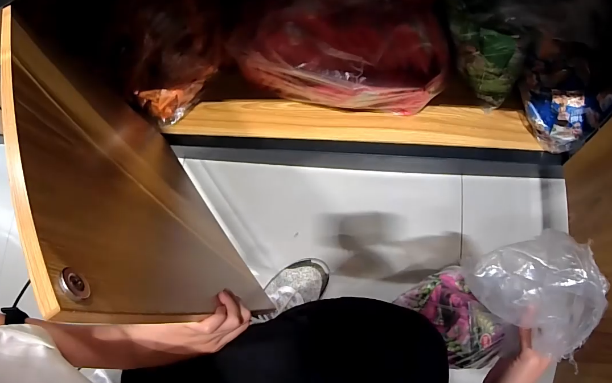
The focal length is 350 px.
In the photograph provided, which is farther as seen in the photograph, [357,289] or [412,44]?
[357,289]

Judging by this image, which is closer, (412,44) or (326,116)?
(412,44)

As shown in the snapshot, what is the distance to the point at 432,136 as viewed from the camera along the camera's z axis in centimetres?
57.9

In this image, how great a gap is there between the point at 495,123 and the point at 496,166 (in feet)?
0.255

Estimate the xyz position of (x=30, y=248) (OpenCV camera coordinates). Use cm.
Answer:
(-13.7, 3.5, 13.6)

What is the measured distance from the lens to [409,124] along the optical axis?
0.589 metres

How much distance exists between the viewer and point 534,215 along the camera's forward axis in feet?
1.997

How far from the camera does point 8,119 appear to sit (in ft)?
0.563

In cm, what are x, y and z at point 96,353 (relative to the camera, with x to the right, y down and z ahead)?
(-18.8, 16.2, 26.3)

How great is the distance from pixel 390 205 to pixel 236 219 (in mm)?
316

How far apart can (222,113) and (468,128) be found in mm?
467

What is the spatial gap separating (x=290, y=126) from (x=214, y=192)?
0.249 meters

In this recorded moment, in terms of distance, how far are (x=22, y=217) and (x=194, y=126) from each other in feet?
1.781

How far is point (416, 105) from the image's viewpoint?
56.9cm

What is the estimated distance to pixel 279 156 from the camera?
2.136 feet

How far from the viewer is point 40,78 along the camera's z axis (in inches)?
9.51

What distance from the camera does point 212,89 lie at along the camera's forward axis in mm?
709

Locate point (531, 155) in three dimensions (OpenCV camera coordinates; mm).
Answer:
(416, -49, 542)

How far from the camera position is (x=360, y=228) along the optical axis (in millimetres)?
675

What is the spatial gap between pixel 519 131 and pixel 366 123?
0.297 metres
